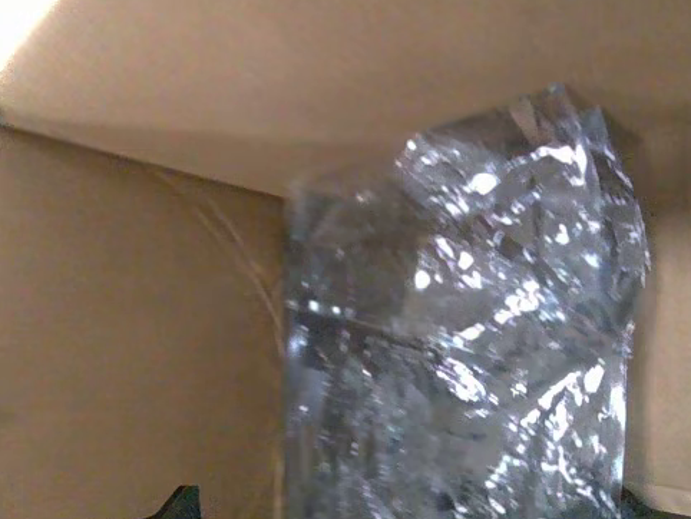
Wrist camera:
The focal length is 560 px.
estimated depth of the spot at pixel (620, 55): 6 in
bag position in the image: (468, 396)
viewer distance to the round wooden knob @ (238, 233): no round wooden knob in view
the spot at pixel (181, 463) observed depth: 10 in
